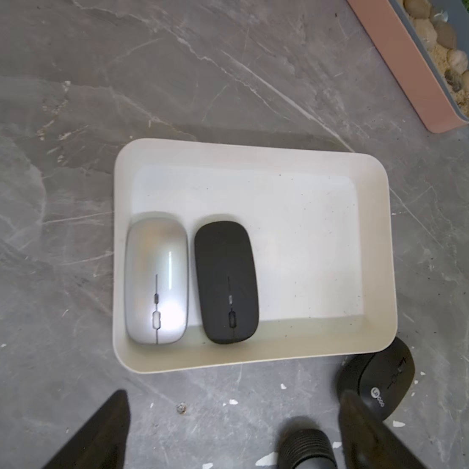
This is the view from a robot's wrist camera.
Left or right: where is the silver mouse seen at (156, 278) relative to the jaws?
left
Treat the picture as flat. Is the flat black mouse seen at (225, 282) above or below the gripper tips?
above
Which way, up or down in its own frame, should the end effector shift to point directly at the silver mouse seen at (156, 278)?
down
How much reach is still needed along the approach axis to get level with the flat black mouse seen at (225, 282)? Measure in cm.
16.3 cm
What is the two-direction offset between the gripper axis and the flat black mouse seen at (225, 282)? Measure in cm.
0.2 cm left / 6.0 cm down
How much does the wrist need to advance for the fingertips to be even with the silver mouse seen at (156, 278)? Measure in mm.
151 mm
